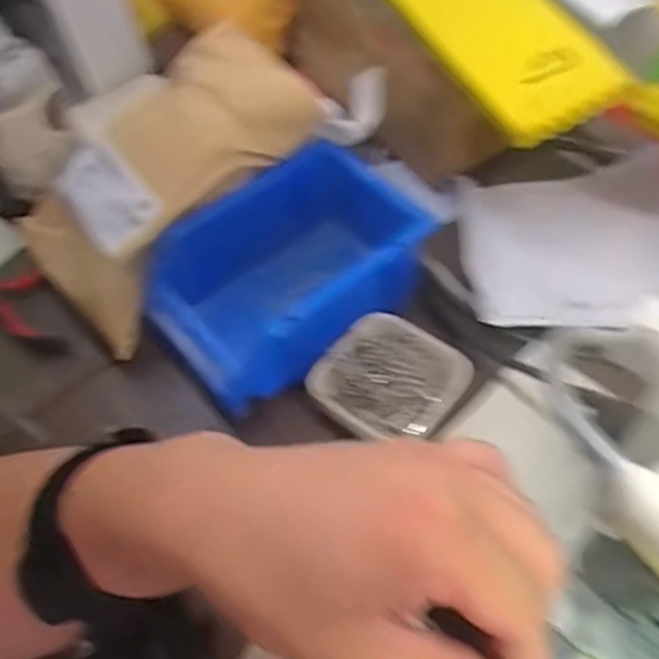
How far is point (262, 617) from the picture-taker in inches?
8.78

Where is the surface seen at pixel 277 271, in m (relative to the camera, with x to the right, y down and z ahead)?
(-0.041, -0.046, 0.544)

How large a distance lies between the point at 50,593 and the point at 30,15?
618 mm

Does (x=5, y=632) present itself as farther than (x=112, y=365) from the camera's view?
No

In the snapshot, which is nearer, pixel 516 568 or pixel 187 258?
pixel 516 568

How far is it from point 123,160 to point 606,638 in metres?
0.402

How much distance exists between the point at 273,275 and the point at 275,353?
0.110 metres

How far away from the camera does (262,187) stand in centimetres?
48.1

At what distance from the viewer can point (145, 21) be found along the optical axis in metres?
0.743

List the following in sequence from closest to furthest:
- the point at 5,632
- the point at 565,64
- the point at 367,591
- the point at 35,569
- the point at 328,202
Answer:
the point at 367,591 → the point at 35,569 → the point at 5,632 → the point at 565,64 → the point at 328,202

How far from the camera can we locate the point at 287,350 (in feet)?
1.488

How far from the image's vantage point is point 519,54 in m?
0.453

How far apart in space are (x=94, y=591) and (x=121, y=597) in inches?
0.49

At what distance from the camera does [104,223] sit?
0.465m

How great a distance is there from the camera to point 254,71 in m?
0.447

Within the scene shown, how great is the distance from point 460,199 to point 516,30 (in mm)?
139

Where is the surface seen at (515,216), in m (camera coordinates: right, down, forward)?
(0.157, -0.095, 0.572)

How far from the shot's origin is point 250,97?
454 mm

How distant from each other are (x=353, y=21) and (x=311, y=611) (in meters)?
0.496

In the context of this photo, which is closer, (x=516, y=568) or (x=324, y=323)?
(x=516, y=568)

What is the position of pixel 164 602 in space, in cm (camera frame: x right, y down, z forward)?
(-7.1, 11.8, 29.4)

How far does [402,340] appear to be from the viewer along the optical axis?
1.493ft

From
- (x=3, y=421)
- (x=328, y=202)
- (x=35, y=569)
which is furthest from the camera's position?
(x=328, y=202)
